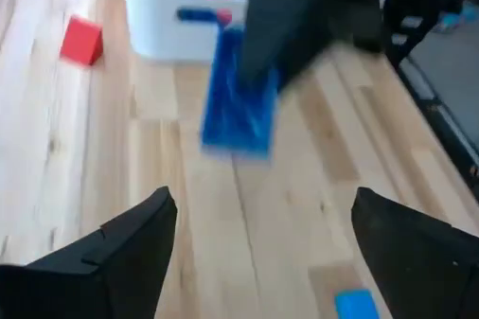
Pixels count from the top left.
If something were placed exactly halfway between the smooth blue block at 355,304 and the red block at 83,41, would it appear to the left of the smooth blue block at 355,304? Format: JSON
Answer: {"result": "yes"}
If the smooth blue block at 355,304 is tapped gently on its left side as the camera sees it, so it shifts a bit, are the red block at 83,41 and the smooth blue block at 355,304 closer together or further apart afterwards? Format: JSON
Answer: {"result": "further apart"}
